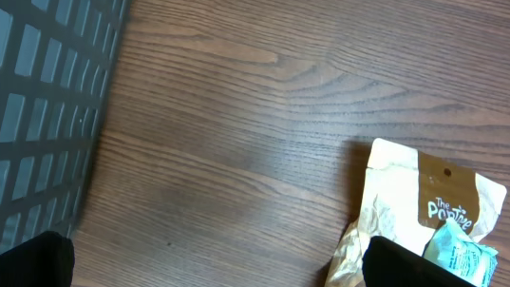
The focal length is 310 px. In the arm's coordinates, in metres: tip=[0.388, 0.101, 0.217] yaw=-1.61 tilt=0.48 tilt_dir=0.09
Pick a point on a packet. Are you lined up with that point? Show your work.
Packet: at (465, 258)
Where the gripper would land: (228, 177)
Error right in the image ~ 0.186 m
Error up in the image ~ -0.053 m
Image right, in the arm's axes = (cos(yaw), sin(yaw)) = (cos(-1.61), sin(-1.61)) = (-0.039, -0.999)
Image up, in the arm's axes = (-sin(yaw), cos(yaw)) = (0.999, -0.039)
Move = error right * image right + error up * image up = 0.186 * (-0.039, -0.999) + (-0.053) * (0.999, -0.039) = (-0.060, -0.184) m
New position = tip + move = (0.388, 0.101) + (-0.060, -0.184) = (0.328, -0.083) m
Length of the move = sqrt((-0.060)**2 + (-0.184)**2) = 0.194 m
Lined up (within 0.02 m)? 0.194 >= 0.02, so no
